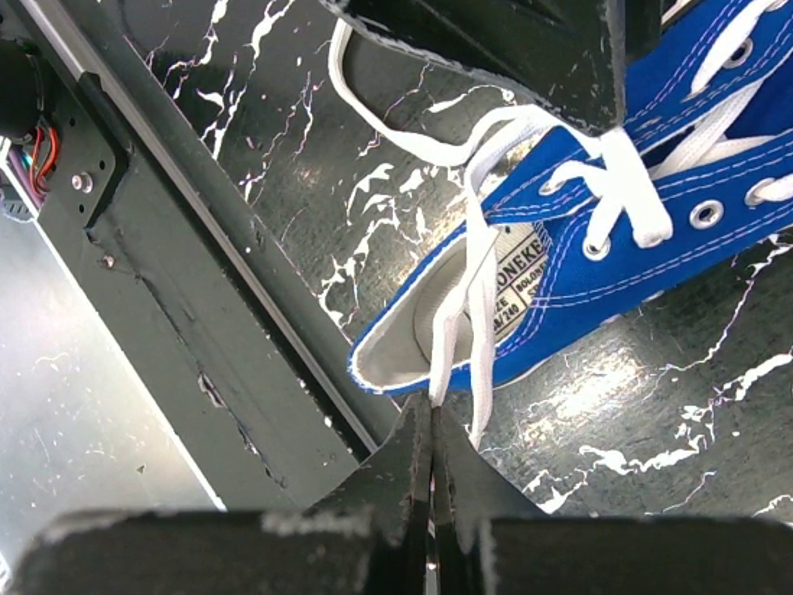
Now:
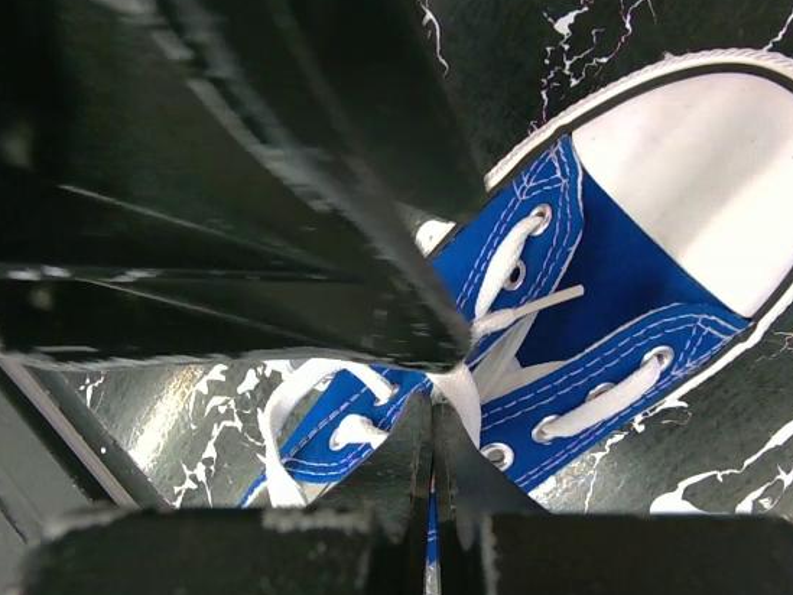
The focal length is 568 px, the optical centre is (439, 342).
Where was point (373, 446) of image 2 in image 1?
[589, 186]
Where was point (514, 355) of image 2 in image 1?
[727, 128]
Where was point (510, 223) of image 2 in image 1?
[741, 3]
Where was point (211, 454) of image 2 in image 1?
[363, 250]
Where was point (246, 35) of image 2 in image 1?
out of view
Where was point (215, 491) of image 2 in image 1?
[361, 288]
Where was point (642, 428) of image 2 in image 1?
out of view
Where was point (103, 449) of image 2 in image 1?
[249, 248]
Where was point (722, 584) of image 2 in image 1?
on the gripper
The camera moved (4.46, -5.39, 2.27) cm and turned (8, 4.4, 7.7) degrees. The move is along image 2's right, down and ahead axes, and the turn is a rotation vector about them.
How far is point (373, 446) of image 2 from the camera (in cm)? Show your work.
Match in image 1: (589, 186)
Lens distortion: small
Corrected for the turn = (589, 186) rotated by (-8, -4.4, -7.7) degrees = (524, 255)
Shift in y = 255 - 446 = -191 px
Pixels from centre = 255 - 342 = -87 px
Depth = (focal length × move down - pixels from centre × move ahead) / shift = (568 × (-5.39) - (-87) × 2.27) / (-191) = (-3061.52 - (-197.49)) / (-191) = -2864.03 / (-191) = 15.0 cm
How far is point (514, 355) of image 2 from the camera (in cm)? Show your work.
Match in image 1: (727, 128)
Lens distortion: small
Corrected for the turn = (727, 128) rotated by (-8, -4.4, -7.7) degrees = (640, 189)
Shift in y = 189 - 355 = -166 px
Pixels from centre = 189 - 342 = -153 px
Depth = (focal length × move down - pixels from centre × move ahead) / shift = (568 × (-5.39) - (-153) × 2.27) / (-166) = (-3061.52 - (-347.31)) / (-166) = -2714.21 / (-166) = 16.4 cm
